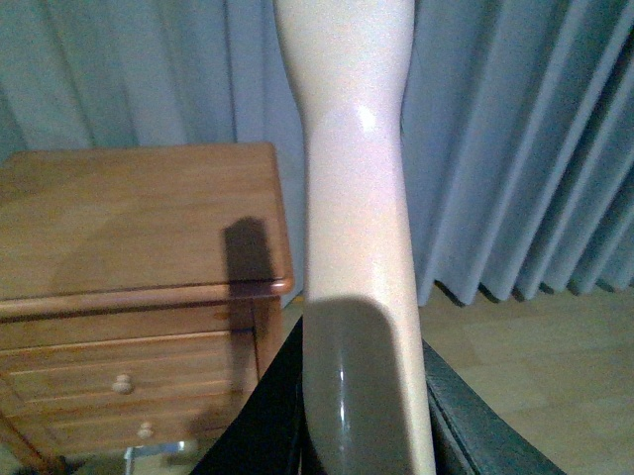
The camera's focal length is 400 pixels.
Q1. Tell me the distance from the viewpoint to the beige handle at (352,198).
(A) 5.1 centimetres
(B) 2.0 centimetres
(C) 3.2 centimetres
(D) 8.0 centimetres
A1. D

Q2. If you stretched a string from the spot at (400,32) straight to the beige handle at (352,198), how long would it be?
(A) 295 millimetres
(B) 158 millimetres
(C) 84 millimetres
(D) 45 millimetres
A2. D

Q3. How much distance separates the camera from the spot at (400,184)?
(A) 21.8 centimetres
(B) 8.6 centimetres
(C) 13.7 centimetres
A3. B

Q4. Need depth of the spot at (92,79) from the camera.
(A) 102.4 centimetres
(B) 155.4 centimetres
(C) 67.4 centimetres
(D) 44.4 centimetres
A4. C

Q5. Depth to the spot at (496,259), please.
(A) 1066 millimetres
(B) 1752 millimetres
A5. A

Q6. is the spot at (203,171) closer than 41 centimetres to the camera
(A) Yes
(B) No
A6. B

